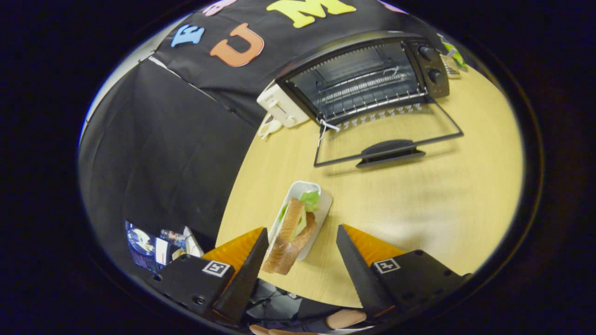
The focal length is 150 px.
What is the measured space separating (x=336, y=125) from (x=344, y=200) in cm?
19.6

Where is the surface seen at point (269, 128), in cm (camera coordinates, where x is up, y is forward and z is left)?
(21.1, 58.4, 13.1)

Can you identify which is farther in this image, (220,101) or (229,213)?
(220,101)

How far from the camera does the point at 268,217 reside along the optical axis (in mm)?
333

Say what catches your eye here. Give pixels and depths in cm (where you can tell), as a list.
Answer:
- sandwich (292,235)
- black toaster oven (363,79)
- small white rectangular plate (321,207)
- white toaster (282,105): 39.1 cm
- wooden table (419,195): 17.1 cm
- white cord (270,126)

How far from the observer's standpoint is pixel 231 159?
90.6 centimetres

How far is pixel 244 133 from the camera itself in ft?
3.152

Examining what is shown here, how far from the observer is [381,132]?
26.9 cm

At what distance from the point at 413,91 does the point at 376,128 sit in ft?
0.442

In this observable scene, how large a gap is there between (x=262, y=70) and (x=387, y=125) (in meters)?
0.779

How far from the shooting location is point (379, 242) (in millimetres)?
99

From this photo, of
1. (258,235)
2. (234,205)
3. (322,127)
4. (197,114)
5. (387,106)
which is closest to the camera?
(258,235)

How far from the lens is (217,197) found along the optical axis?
0.846 metres

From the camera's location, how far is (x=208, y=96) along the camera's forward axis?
73.5cm

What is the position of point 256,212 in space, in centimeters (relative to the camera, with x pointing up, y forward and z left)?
(-11.6, 37.2, 11.8)

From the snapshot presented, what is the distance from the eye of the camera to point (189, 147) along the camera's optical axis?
0.706m

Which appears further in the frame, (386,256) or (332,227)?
(332,227)

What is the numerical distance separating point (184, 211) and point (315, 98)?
0.948m
